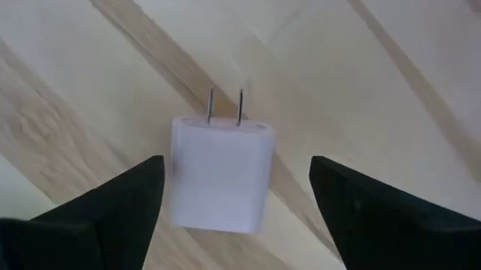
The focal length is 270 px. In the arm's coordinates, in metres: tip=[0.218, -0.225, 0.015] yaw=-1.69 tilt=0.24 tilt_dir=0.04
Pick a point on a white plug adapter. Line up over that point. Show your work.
White plug adapter: pixel (219, 172)
Going straight down, the gripper lands at: (238, 164)
Offset right in the image ≈ -0.009 m
Offset up in the image ≈ -0.003 m
Image right, in the arm's axes = (cos(yaw), sin(yaw)) = (cos(-1.69), sin(-1.69)) = (-0.119, -0.993)
Image up, in the arm's axes = (-sin(yaw), cos(yaw)) = (0.993, -0.119)
Move = offset right * image right + offset up * image up = -0.009 * (-0.119, -0.993) + (-0.003) * (0.993, -0.119) = (-0.002, 0.009) m
Target = tip + move = (0.218, -0.225) + (-0.002, 0.009) = (0.216, -0.216) m
Distance to move = sqrt((-0.002)^2 + 0.009^2) = 0.009 m
Lined up before moving (within 0.02 m)? 0.009 < 0.02, so yes
